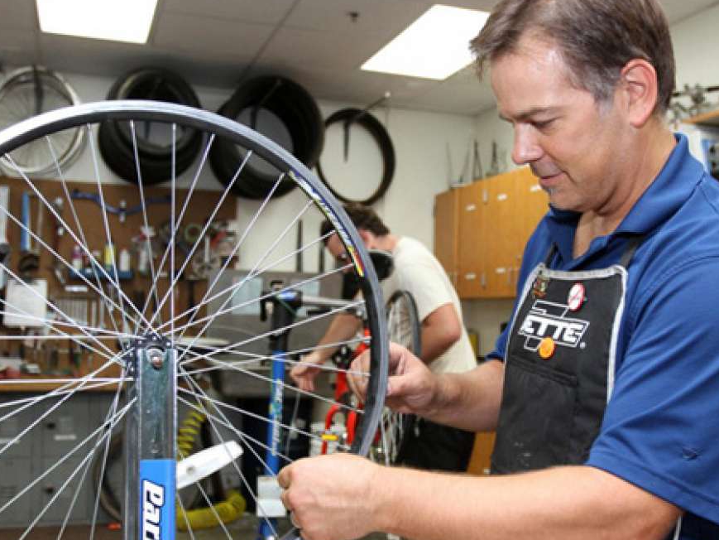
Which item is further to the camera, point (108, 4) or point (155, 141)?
point (155, 141)

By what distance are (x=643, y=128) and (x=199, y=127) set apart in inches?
21.1

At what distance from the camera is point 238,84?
206 inches

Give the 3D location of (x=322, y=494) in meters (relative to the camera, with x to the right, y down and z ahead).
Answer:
(-0.04, 0.24, 0.77)

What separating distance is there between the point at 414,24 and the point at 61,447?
10.1 feet

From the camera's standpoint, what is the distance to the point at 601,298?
0.90m

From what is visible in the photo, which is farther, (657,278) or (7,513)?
(7,513)

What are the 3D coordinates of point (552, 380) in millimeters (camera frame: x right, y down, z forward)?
(245, 141, 937)

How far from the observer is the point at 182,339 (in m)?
1.16

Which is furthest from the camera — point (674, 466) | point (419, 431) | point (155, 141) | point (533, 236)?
point (155, 141)

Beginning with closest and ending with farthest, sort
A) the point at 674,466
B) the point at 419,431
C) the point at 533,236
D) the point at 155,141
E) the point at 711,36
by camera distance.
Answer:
1. the point at 674,466
2. the point at 533,236
3. the point at 419,431
4. the point at 711,36
5. the point at 155,141

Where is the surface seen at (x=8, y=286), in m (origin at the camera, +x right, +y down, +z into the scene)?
(-2.16, 0.10, 4.43)

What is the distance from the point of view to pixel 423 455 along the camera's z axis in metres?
2.73

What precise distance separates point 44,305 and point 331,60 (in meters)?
2.36

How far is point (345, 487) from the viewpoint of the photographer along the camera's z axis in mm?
759

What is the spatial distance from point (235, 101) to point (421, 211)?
70.0 inches

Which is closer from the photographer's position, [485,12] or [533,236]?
[533,236]

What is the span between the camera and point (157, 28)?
4183 millimetres

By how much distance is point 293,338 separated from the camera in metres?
4.31

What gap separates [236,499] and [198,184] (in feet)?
7.21

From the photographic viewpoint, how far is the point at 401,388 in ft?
3.73

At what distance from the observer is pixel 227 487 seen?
14.8 feet

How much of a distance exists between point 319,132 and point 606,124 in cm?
420
